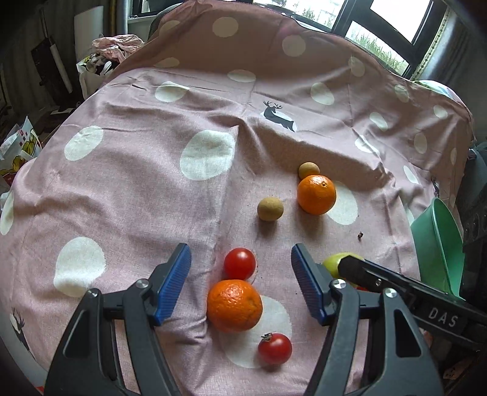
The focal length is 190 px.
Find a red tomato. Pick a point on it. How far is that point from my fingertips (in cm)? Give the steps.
Where the fingertips would meet: at (243, 248), depth ≈ 13.1 cm
Red tomato: at (239, 263), depth ≈ 14.0 cm
Forward = object depth - fingertip depth = 14.0 - 13.1 = 0.9 cm
Right of the fingertips ≈ -0.3 cm
Down from the fingertips ≈ 1.6 cm
Total distance = √(forward² + right² + down²) = √(0.9² + (-0.3)² + 1.6²) = 1.9 cm
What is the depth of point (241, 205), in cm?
19.6
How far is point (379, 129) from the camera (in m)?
0.381
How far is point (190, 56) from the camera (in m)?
0.362
